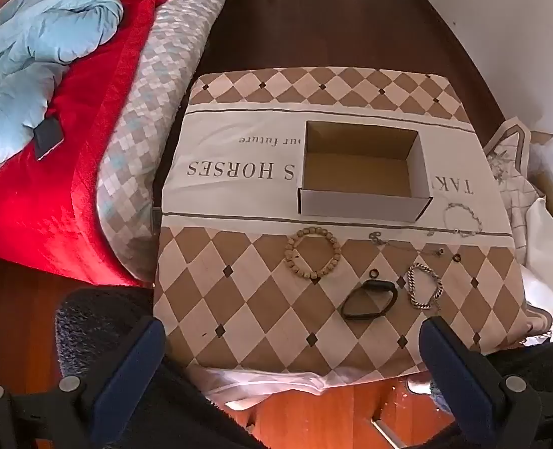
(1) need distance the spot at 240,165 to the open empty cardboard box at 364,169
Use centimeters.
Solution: 20.0cm or so.
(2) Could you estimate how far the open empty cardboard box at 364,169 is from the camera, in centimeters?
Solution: Approximately 47.4cm.
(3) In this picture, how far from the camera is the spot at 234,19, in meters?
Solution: About 1.541m from the camera.
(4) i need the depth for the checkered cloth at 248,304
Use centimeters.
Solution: Somewhere near 39.9cm.
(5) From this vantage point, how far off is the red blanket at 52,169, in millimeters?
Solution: It's 461mm away.
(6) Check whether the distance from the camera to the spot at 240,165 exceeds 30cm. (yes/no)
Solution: yes
